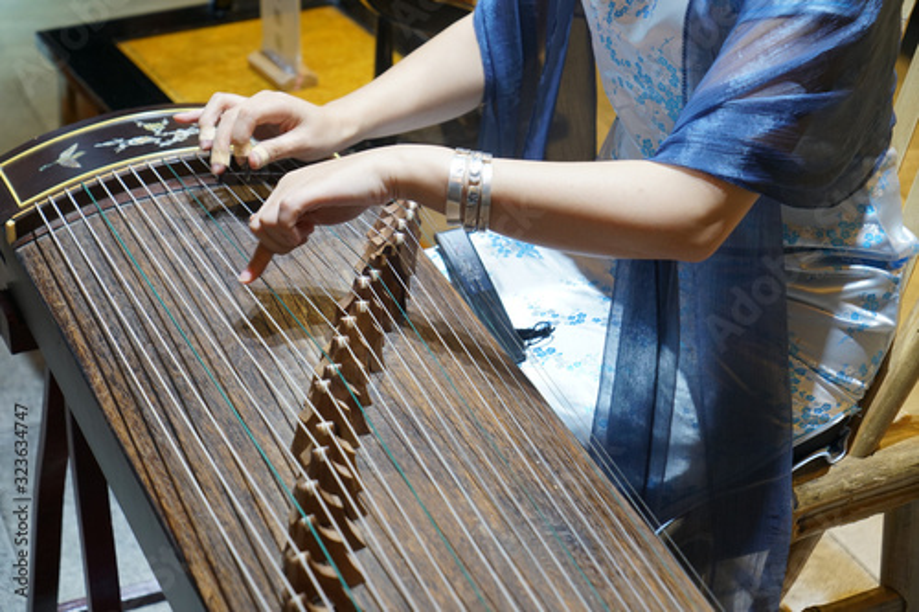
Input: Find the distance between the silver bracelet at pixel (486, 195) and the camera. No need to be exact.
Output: The camera is 122 centimetres from the silver bracelet at pixel (486, 195).
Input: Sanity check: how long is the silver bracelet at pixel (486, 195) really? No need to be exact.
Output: Around 6 centimetres long.
